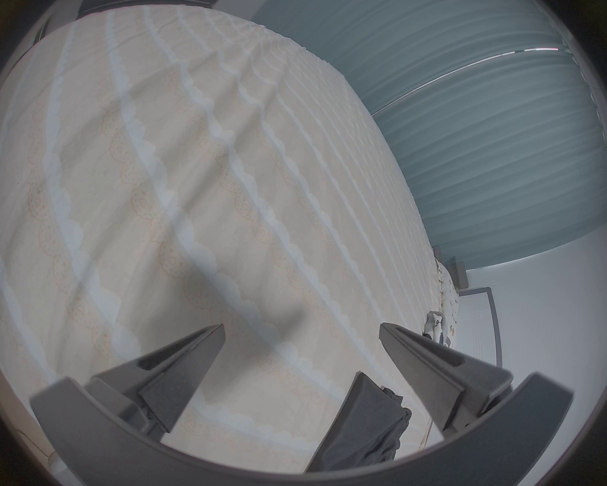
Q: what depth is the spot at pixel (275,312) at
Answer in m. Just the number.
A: 0.144
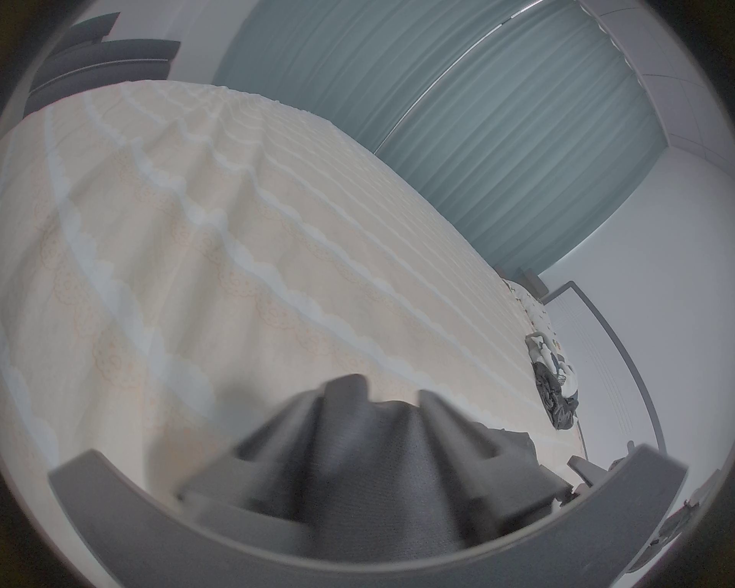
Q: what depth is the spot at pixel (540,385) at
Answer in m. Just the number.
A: 0.400
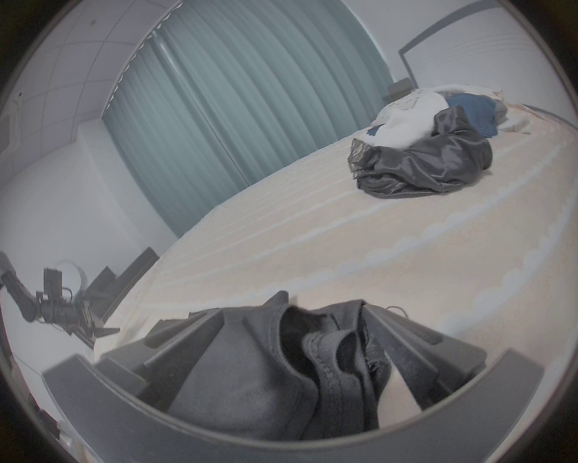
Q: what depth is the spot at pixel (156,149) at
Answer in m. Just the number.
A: 1.429
